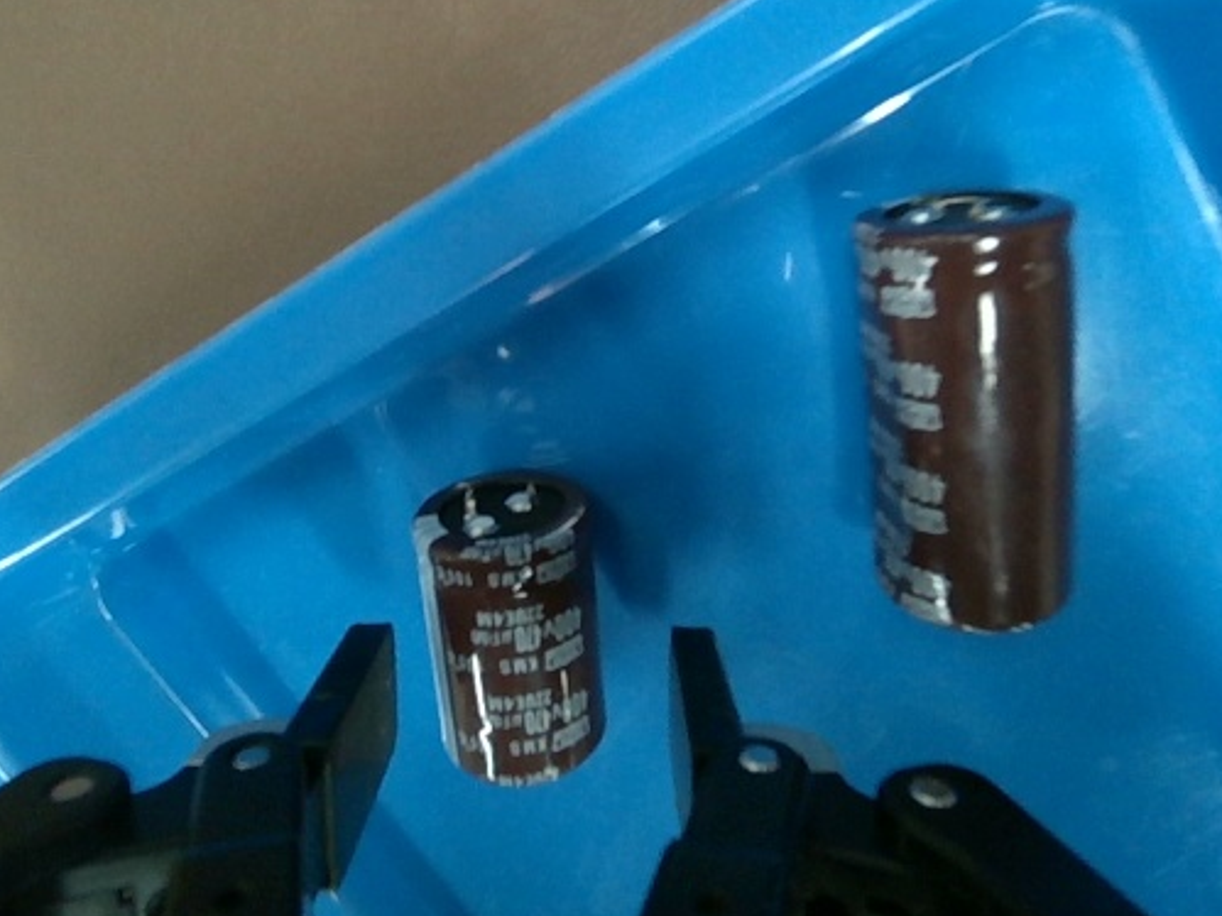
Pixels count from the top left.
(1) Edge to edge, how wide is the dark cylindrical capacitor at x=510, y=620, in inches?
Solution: around 1.1 inches
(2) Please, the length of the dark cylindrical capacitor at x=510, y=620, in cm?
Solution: around 5.1 centimetres
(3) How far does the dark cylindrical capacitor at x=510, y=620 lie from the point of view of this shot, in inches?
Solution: around 5.8 inches
